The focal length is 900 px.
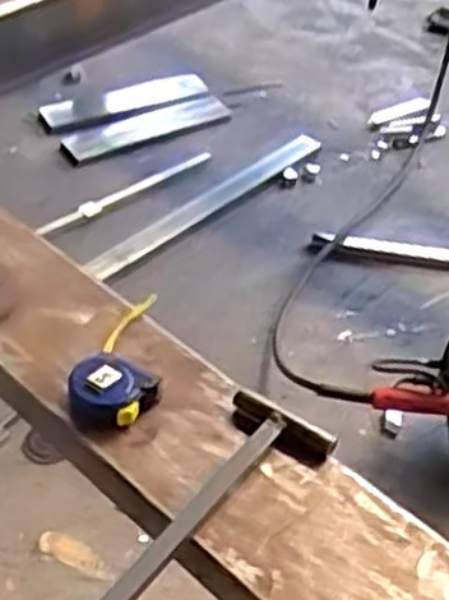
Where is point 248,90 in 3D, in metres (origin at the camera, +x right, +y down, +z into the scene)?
(0.049, -0.503, 2.349)

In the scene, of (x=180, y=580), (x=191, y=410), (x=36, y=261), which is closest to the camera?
(x=191, y=410)

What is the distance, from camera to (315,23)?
8.773ft

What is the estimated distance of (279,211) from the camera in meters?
2.092

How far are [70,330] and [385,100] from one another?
5.604 ft

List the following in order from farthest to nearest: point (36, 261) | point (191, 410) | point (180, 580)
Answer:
point (180, 580) > point (36, 261) > point (191, 410)

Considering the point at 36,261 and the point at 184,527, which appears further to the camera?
the point at 36,261

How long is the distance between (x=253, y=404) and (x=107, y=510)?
73.1 cm

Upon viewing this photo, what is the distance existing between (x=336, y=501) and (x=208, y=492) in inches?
4.02

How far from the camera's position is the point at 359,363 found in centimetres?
170.7

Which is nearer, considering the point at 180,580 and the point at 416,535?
the point at 416,535

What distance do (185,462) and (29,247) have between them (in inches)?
12.19

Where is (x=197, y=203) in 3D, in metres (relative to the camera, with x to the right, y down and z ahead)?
(-0.068, -0.214, 2.136)

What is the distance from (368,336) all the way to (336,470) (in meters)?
1.059

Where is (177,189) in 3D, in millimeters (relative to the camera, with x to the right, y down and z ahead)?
(-111, -243, 2116)

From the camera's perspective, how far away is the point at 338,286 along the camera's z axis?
75.06 inches

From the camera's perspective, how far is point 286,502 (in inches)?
27.93

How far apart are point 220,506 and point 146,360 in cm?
17.2

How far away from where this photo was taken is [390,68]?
2470 millimetres

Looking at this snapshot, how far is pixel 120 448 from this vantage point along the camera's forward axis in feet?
2.416

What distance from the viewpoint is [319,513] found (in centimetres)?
70.6

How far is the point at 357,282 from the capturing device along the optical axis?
1885 millimetres

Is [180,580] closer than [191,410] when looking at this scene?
No
